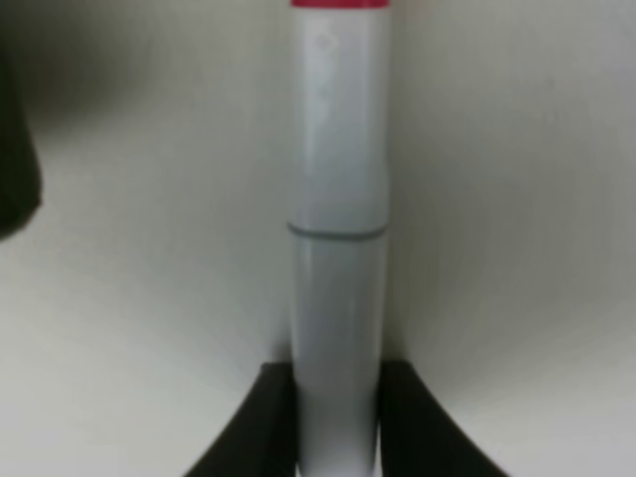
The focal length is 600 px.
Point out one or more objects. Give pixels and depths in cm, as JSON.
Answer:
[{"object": "marker", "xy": [336, 229], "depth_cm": 9.9}]

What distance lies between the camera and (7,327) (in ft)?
0.416

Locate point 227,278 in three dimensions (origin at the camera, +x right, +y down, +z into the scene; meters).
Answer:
(-0.019, 0.008, 0.121)

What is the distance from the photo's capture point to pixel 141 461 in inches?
5.67

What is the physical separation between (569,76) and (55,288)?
0.104 m

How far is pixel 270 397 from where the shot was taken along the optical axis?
101 mm

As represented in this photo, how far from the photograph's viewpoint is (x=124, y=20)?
0.099 m

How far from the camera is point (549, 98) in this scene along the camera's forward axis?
0.103 metres

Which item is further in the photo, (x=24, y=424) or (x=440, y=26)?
(x=24, y=424)

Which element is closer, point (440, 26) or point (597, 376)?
point (440, 26)

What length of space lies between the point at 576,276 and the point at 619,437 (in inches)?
1.80

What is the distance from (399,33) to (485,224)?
0.039 m

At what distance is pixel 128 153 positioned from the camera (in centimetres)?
10.9

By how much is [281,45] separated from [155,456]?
0.099 meters

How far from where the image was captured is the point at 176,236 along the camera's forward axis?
0.116 meters

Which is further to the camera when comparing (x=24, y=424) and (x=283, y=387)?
(x=24, y=424)

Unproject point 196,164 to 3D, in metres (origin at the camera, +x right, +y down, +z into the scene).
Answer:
(-0.022, -0.014, 0.110)

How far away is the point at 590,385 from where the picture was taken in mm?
131
